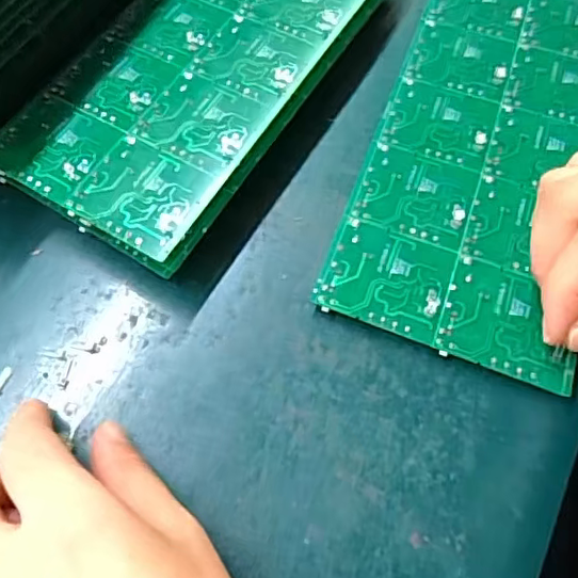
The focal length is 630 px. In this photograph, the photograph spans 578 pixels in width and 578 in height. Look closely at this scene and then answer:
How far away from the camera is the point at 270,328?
0.902 feet

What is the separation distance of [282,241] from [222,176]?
4.4 cm

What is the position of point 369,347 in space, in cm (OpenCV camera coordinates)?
(3.3, 2.3, 27.3)

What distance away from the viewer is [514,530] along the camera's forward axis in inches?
9.71

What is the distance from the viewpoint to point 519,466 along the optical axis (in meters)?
0.254

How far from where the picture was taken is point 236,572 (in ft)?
0.780

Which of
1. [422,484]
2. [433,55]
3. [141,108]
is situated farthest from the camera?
[433,55]

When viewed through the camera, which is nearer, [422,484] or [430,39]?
[422,484]

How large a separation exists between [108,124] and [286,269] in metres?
0.106

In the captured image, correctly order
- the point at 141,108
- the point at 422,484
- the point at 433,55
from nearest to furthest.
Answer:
1. the point at 422,484
2. the point at 141,108
3. the point at 433,55

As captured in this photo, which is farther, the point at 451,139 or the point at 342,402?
the point at 451,139

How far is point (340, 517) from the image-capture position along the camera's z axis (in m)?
0.247

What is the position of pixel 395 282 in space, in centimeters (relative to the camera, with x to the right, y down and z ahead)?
(4.5, -0.4, 27.5)

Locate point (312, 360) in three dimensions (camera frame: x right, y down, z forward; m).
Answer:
(0.010, 0.029, 0.270)

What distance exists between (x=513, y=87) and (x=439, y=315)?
134 mm

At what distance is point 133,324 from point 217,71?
0.410ft

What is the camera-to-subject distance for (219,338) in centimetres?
27.3

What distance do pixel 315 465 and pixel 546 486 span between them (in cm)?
8.6

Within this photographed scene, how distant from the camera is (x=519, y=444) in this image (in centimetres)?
25.7

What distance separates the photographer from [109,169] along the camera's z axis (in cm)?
26.8

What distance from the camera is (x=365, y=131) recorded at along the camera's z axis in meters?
0.320

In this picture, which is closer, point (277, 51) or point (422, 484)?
point (422, 484)

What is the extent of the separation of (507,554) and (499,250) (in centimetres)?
11.8
